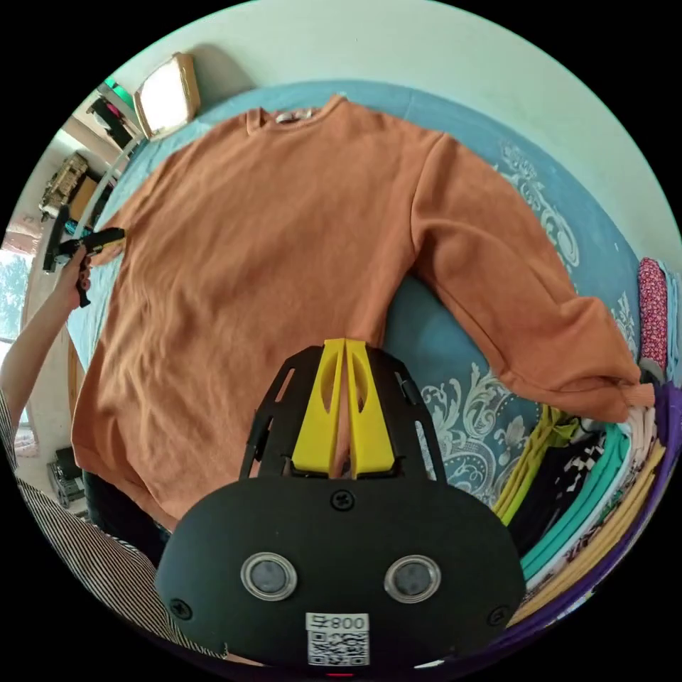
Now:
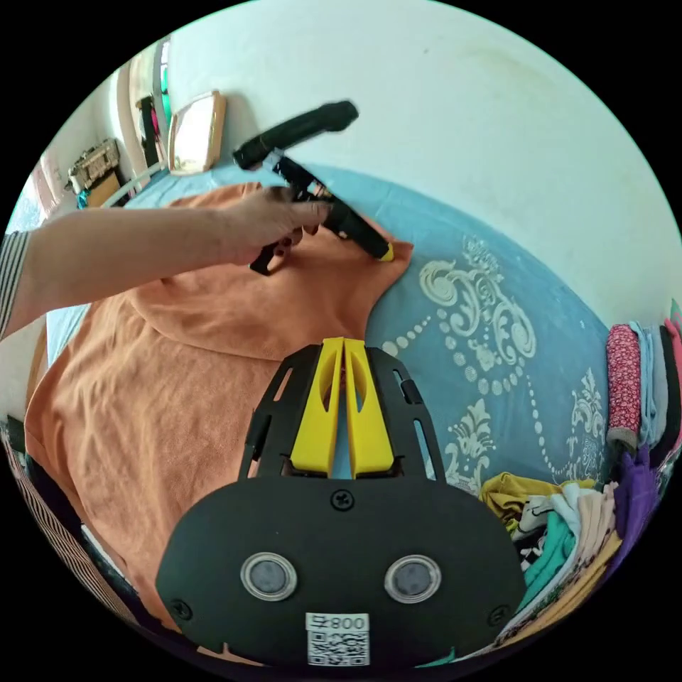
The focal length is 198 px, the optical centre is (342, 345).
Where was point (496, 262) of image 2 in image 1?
[534, 170]
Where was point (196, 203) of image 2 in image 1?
[193, 150]
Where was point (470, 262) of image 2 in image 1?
[511, 167]
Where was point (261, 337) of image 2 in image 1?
[323, 245]
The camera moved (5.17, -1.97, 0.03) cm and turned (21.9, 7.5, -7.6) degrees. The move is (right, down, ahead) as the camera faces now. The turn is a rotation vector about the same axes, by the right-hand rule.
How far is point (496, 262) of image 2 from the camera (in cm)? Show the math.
Same point in image 1: (534, 170)
Lens distortion: too large to triangulate
Depth by eye ≈ 30.9 cm
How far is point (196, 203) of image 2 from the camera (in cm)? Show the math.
Same point in image 1: (193, 150)
Lens distortion: too large to triangulate
Depth by eye ≈ 30.8 cm
